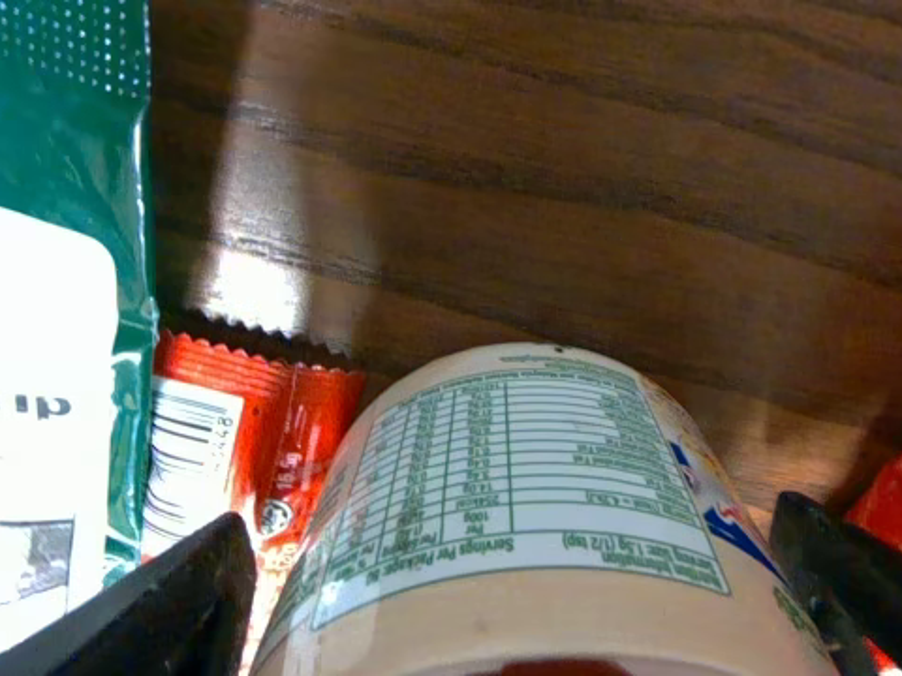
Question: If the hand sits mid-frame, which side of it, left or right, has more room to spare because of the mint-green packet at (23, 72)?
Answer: right

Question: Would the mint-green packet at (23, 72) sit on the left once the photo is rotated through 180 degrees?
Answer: no

